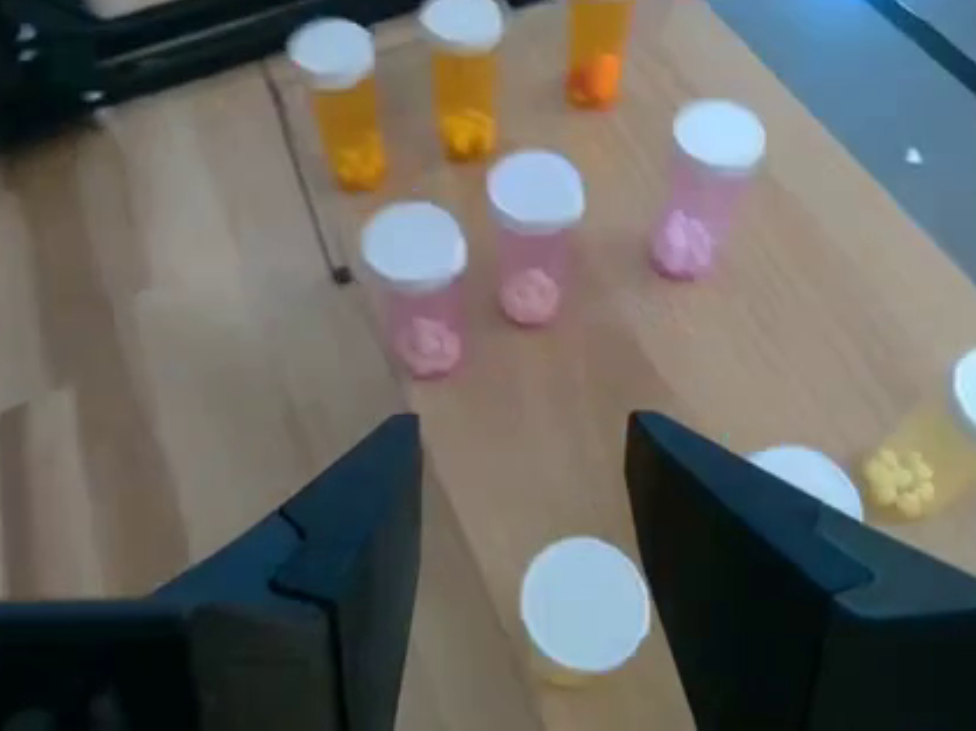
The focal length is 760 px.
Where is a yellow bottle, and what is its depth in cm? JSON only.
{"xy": [334, 57], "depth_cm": 24.7}
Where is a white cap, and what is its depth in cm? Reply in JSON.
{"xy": [585, 604], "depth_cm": 15.4}
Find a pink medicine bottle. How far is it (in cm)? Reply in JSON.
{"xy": [411, 233], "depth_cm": 20.5}
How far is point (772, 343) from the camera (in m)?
0.252
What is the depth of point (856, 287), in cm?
26.2
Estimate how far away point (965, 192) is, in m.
1.548
